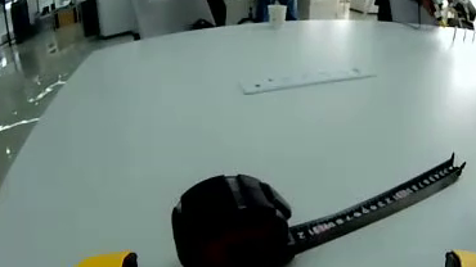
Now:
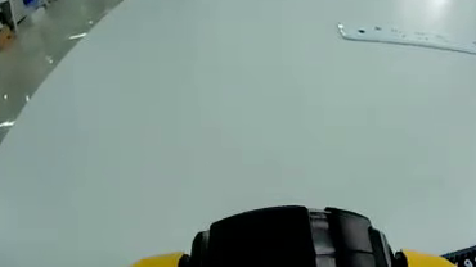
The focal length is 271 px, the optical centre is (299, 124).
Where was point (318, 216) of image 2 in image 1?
[232, 179]
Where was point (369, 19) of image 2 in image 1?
[264, 73]
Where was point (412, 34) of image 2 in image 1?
[299, 76]
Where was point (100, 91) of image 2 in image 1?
[70, 162]
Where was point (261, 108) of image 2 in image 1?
[193, 153]
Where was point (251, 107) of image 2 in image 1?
[186, 153]
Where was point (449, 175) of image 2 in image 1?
[333, 166]
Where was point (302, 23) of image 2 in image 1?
[212, 88]
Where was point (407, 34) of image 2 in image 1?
[294, 77]
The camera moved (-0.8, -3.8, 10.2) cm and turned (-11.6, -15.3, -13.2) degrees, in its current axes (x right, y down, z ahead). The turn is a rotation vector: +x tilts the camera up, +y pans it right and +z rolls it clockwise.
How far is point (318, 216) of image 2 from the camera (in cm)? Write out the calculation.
Same point in image 1: (232, 179)
Lens distortion: small
Without the rotation = (232, 179) rotated by (11.6, 15.3, 13.2) degrees = (302, 115)
Parallax in y = 115 - 216 = -101 px
Pixels from centre = 115 - 124 = -9 px
Depth = (focal length · move down - pixels from centre · move ahead) / parallax = (271 · (-3.8) - (-9) · 10.2) / (-101) = (-1029.8 - (-91.8)) / (-101) = -938 / (-101) = 9.3 cm
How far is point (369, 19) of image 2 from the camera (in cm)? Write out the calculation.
Same point in image 1: (264, 73)
Lens distortion: too large to triangulate
Depth by eye ≈ 40.8 cm
